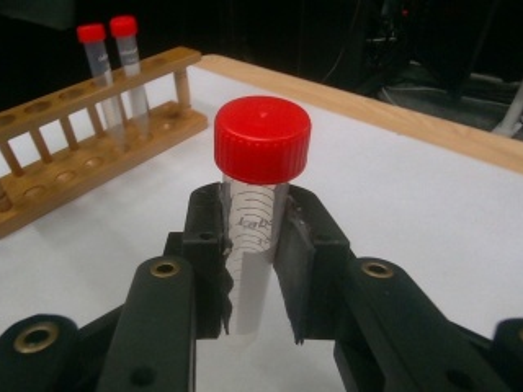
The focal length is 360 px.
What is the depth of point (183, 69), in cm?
36.5
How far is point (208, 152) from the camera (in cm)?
37.1
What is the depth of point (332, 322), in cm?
7.8
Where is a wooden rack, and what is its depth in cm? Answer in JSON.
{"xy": [15, 198], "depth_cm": 31.3}
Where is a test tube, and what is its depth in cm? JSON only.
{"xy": [262, 126], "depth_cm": 6.1}
